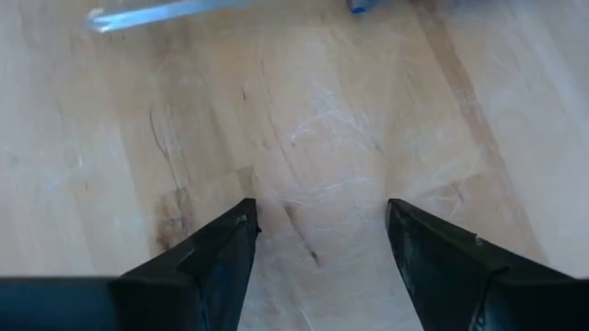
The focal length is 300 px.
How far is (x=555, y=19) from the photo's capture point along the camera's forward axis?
0.130 metres

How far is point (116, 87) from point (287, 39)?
2.69 inches

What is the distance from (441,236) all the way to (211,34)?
108 mm

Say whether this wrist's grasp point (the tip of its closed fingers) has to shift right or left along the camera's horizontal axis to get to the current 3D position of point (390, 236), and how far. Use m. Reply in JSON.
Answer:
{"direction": "right", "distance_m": 0.024}

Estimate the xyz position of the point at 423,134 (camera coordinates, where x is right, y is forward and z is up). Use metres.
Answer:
(0.052, 0.116, 0.012)

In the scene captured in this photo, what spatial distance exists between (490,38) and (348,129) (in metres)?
0.076

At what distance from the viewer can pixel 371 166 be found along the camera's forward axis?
0.370 ft

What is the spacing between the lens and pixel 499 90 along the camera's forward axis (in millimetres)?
122

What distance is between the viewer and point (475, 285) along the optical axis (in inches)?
2.46

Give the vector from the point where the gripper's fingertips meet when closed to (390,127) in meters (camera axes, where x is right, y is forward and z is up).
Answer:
(0.028, 0.007, 0.033)

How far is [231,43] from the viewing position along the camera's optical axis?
0.118 metres

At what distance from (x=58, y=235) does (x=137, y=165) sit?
0.035 m

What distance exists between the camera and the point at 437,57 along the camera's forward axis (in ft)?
0.403

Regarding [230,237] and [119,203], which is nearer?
[230,237]

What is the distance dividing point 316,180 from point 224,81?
52 millimetres

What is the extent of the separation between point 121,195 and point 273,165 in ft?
0.180

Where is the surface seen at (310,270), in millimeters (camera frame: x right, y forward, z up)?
(6, 105, -37)

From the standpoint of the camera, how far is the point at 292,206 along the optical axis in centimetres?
10.8

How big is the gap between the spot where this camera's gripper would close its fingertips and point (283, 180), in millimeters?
19

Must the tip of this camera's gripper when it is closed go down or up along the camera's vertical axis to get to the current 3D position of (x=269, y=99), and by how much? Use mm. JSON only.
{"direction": "up", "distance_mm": 44}

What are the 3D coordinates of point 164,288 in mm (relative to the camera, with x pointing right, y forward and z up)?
(-19, 44, -18)

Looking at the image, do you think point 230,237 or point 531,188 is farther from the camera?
point 531,188

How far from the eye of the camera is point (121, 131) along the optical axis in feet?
0.357

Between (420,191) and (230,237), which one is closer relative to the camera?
(230,237)

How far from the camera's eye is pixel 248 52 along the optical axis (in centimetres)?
11.8
